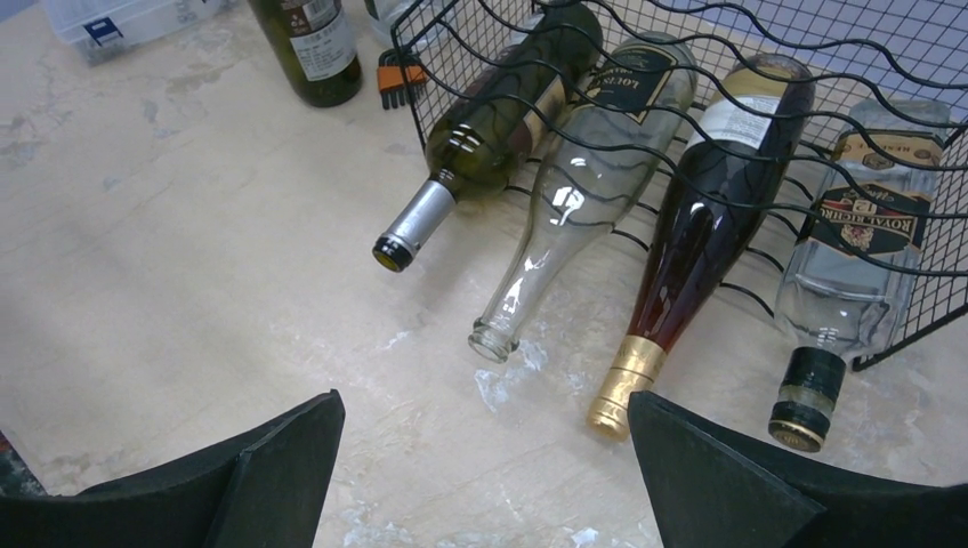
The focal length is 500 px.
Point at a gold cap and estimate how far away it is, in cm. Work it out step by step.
Pixel: (639, 356)
Edges: (602, 434), (647, 341)
Size in the image = √((647 - 602)² + (434 - 341)²) = 103 px
Actual size ≈ 6.5 cm
Depth = focal length × actual size / size in the image = 500 × 6.5 / 103 = 31.6 cm
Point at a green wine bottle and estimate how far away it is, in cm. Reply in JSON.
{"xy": [304, 25], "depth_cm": 41.6}
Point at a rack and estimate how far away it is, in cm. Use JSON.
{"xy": [912, 56], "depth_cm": 44.4}
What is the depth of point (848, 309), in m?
0.298
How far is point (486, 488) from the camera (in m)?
0.327
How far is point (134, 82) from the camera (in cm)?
53.2
